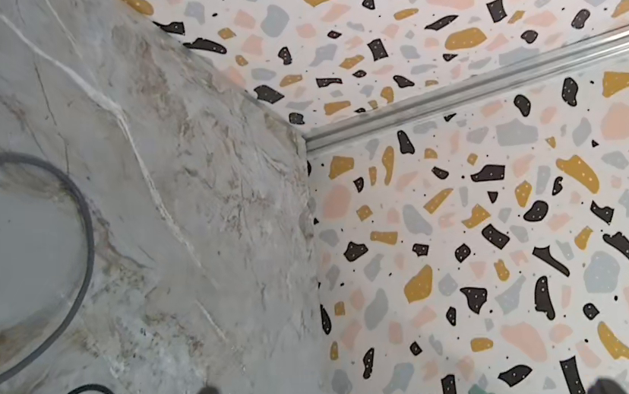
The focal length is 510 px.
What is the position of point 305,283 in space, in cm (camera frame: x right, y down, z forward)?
(-0.5, 11.8, 82.1)

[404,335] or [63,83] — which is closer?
[63,83]

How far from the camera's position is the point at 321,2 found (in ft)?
2.106

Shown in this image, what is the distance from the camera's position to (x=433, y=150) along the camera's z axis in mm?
881

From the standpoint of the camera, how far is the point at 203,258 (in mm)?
617

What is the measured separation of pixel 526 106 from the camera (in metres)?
0.822

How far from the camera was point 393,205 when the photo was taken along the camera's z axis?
0.895 m

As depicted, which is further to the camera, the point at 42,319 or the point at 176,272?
the point at 176,272

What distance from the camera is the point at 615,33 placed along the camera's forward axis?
74.7cm

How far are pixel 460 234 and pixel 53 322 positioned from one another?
0.589 m

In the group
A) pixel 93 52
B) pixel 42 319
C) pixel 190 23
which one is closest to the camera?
pixel 42 319

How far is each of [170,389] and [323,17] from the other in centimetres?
43.3

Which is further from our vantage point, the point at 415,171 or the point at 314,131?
the point at 314,131

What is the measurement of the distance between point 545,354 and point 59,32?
28.84 inches

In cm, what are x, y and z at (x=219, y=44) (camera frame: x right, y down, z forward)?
(-12.4, -19.4, 70.3)

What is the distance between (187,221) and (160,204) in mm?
41

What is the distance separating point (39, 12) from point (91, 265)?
213 mm

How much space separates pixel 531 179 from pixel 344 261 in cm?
34.6

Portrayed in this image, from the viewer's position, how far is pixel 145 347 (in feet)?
1.709

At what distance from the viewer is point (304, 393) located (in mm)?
746

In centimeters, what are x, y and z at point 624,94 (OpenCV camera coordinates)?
(51.3, -15.4, 75.7)

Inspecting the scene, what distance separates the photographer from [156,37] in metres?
0.621

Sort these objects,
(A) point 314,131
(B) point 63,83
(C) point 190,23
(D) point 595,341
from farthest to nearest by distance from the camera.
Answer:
1. (A) point 314,131
2. (D) point 595,341
3. (C) point 190,23
4. (B) point 63,83
